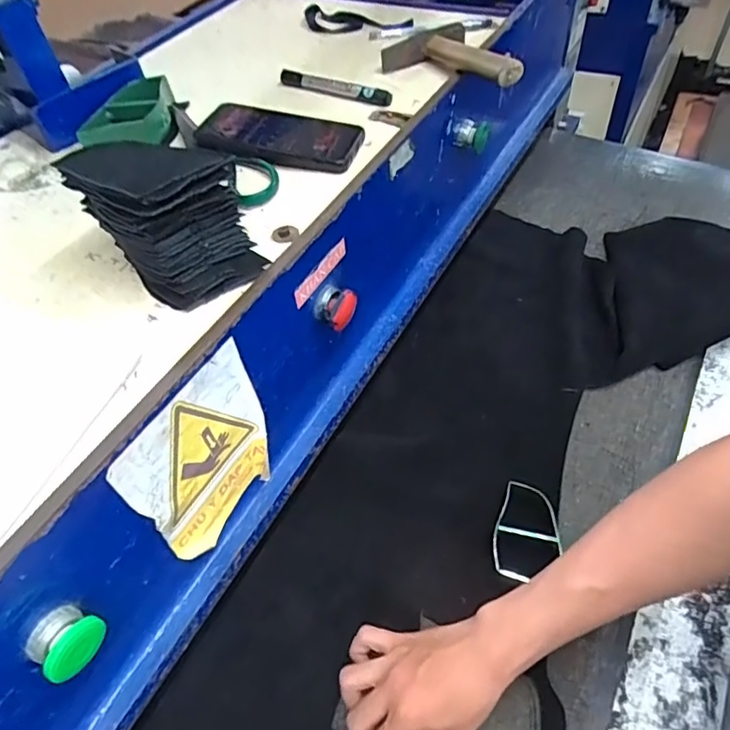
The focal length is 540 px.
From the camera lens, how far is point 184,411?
1.249 ft

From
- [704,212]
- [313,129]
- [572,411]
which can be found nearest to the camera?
[313,129]

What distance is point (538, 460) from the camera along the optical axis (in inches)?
25.06

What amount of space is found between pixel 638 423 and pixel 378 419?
31.8 centimetres

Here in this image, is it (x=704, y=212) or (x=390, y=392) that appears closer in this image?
(x=390, y=392)

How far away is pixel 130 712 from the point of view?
0.424 meters

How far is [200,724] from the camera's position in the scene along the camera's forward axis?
1.570 ft

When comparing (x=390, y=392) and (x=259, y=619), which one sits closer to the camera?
(x=259, y=619)

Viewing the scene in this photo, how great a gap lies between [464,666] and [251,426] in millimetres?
255

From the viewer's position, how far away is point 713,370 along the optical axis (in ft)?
2.403

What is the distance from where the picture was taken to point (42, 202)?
52.3 cm

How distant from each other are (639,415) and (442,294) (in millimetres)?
304

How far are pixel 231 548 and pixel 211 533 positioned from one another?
0.122ft

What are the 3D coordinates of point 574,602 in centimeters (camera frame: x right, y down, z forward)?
(15.7, 17.8, 40.5)

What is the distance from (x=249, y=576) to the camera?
1.774 feet

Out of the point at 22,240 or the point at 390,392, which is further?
the point at 390,392

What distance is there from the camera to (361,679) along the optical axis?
0.438 m

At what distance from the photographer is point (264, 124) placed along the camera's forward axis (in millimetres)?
540

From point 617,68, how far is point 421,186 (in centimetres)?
161.7

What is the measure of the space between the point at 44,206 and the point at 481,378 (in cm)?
52.3

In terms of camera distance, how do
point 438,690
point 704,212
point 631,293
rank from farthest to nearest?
point 704,212 > point 631,293 > point 438,690

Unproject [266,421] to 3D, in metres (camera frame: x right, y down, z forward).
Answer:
(-0.087, 0.050, 0.481)

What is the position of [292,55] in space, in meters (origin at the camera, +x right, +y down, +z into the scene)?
(-0.090, -0.384, 0.672)
